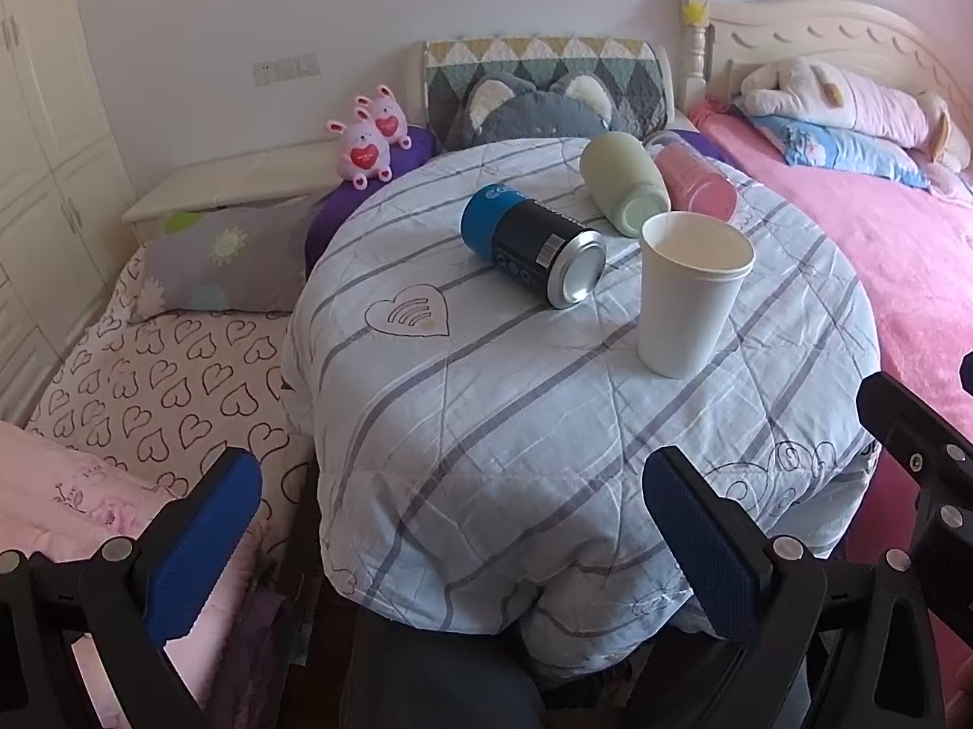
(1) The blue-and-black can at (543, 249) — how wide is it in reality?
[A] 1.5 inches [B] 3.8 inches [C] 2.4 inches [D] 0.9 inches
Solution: C
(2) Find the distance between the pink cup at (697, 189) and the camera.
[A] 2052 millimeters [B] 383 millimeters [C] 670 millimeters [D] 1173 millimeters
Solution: B
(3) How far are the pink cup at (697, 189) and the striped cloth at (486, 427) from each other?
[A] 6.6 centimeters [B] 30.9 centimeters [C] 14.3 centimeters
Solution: B
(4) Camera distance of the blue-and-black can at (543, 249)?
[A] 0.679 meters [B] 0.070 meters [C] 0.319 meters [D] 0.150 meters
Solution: C
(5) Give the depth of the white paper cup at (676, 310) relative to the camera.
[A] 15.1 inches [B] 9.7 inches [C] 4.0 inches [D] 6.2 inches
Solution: B
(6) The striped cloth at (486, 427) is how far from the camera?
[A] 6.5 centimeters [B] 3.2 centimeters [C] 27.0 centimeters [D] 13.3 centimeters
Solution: C
